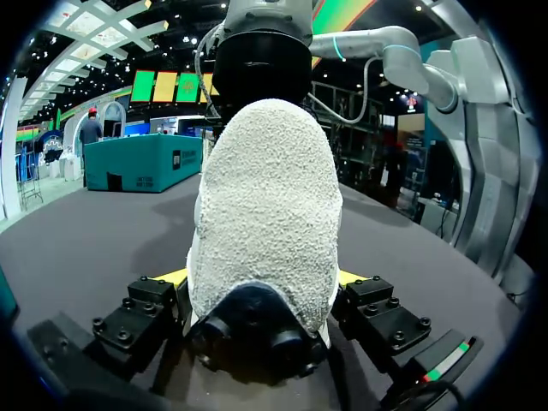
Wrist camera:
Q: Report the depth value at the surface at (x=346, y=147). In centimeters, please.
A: about 239.1 cm
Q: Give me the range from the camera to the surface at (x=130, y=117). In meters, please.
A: about 3.811 m
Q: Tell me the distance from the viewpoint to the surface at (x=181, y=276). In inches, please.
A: about 3.3 in
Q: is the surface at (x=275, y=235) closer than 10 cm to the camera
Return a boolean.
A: true
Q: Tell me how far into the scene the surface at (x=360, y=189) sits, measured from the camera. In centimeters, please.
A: about 277.1 cm
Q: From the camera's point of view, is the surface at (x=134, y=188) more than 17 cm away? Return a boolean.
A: true
